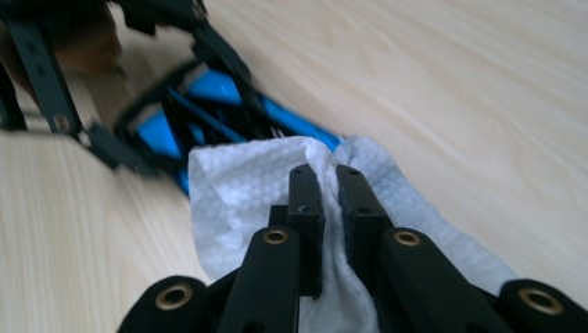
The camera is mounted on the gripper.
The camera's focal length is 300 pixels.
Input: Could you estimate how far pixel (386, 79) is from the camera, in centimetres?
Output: Its depth is about 17.6 centimetres.
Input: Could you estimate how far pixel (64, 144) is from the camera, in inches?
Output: 7.7 inches, roughly.
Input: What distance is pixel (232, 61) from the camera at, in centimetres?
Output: 16.4 centimetres or so.
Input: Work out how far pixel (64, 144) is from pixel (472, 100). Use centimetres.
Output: Around 24.7 centimetres, point to point.
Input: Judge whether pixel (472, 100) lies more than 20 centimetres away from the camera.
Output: No
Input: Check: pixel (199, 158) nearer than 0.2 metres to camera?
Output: Yes
